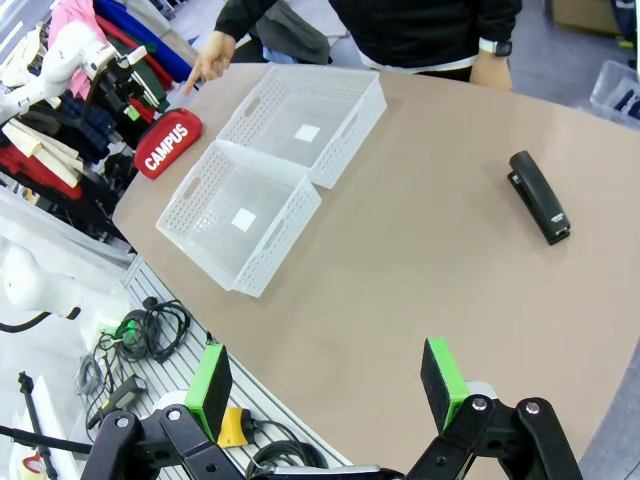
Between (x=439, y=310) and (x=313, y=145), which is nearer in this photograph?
(x=439, y=310)

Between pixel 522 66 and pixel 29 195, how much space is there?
334.7 centimetres

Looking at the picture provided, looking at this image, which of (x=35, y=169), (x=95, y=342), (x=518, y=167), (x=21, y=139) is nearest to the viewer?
(x=518, y=167)

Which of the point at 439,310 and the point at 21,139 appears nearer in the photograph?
the point at 439,310

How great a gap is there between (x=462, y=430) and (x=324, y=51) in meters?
2.348

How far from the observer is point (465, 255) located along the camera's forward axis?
446mm

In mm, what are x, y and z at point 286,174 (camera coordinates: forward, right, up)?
(602, -57, 122)

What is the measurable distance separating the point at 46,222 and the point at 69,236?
18.6 centimetres

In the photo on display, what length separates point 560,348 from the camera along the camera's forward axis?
1.121 feet

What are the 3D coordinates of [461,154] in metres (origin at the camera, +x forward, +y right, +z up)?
(0.507, 0.212, 0.139)

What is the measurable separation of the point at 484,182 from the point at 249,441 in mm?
601

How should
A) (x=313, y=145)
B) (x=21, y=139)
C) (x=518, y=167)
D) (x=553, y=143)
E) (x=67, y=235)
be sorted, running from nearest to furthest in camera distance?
(x=518, y=167) → (x=553, y=143) → (x=313, y=145) → (x=21, y=139) → (x=67, y=235)

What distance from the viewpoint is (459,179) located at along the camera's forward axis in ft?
1.618

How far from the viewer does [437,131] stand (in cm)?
54.5

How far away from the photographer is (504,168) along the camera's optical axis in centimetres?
46.4

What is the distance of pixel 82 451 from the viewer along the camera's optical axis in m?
0.550

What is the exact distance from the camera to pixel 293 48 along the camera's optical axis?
197.2 cm

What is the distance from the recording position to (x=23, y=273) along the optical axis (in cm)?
65.7

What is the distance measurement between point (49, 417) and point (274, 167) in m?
1.061

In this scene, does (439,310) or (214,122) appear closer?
(439,310)

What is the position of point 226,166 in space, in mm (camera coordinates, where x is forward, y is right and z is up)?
(737, -198, 169)

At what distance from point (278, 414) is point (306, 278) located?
10.90 inches

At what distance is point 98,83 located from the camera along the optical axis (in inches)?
29.17
